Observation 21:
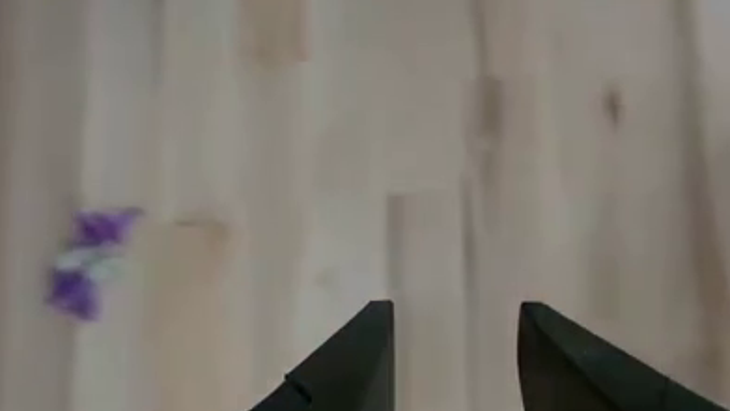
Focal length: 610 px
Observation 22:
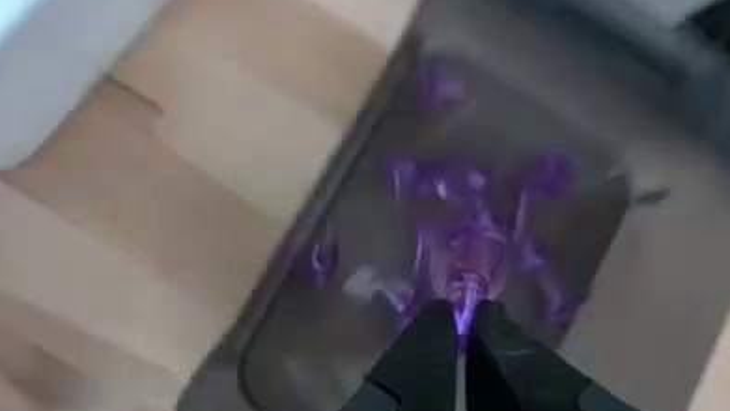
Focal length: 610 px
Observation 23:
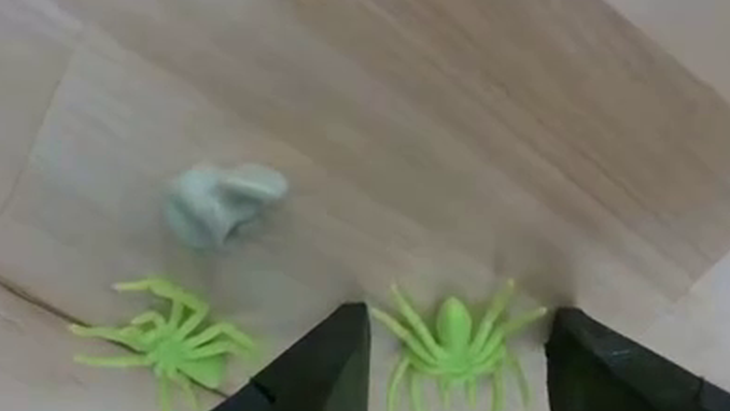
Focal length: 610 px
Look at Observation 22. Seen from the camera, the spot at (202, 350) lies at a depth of 0.24 metres.
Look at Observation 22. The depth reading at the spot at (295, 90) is 0.26 metres.
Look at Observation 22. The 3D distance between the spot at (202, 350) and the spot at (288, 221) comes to 0.06 metres.
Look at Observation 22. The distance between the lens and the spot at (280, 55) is 0.26 metres.
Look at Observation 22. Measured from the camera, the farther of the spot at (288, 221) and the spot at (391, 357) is the spot at (288, 221).
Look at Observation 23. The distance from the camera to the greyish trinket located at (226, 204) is 0.10 metres.
